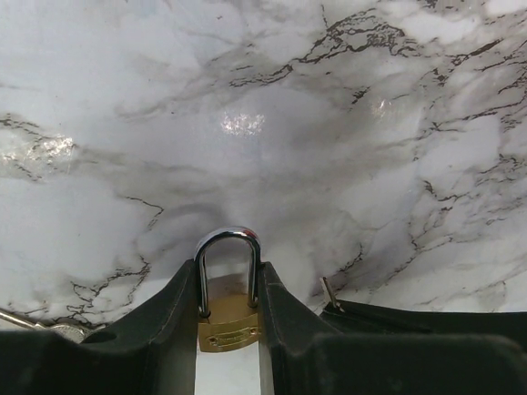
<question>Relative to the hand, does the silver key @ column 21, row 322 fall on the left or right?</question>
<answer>left</answer>
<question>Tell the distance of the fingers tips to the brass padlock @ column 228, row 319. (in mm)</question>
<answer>23</answer>
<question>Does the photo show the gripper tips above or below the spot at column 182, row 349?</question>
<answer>above</answer>
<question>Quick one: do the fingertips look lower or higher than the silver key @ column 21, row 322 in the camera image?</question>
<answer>higher</answer>
